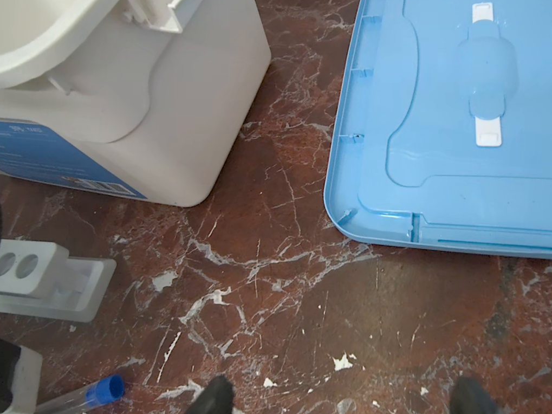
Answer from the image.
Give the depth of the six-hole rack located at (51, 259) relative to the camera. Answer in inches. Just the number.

11.8

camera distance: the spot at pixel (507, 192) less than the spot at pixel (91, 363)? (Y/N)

Y

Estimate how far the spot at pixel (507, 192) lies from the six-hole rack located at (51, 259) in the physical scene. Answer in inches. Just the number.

13.1

